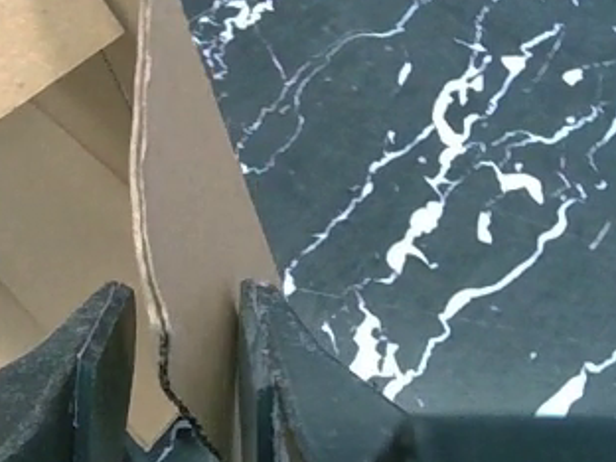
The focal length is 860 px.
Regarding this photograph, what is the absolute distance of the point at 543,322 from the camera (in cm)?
27.7

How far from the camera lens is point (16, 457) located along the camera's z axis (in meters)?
0.070

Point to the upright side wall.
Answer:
(196,194)

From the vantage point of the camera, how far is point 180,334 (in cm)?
12.5

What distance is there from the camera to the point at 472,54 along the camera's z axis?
1.062 ft

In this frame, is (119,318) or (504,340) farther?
(504,340)

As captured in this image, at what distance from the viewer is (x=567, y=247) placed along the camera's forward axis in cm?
28.7

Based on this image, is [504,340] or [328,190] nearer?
[504,340]

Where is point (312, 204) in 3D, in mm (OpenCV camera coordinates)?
(1, -10, 305)

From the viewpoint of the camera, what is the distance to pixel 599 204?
0.292 m

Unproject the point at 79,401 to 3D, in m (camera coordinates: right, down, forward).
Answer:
(-0.027, 0.020, 0.099)

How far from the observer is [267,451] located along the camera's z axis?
0.092 meters

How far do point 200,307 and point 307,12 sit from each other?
0.232 m

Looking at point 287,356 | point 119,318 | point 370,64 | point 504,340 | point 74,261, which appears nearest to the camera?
point 287,356

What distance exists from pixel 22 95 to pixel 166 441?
0.158 metres

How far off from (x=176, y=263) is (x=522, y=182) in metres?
0.196

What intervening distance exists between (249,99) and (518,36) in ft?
0.337

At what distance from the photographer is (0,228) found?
12.44 inches
